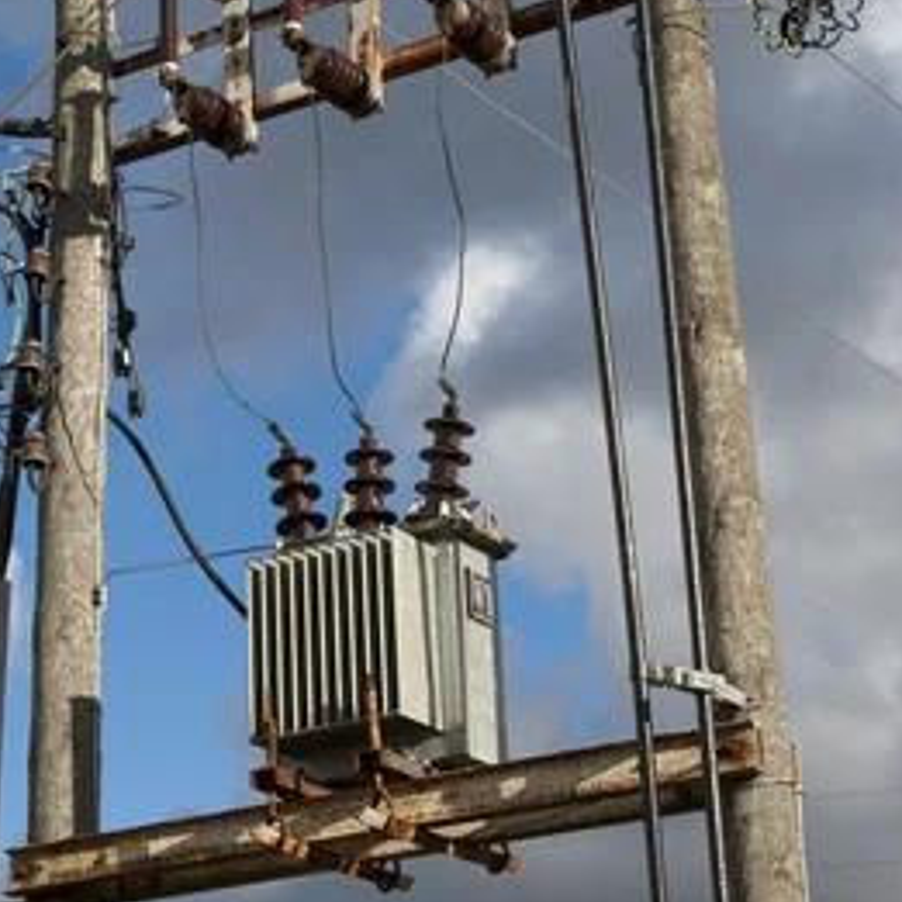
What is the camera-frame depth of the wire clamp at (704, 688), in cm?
599.2
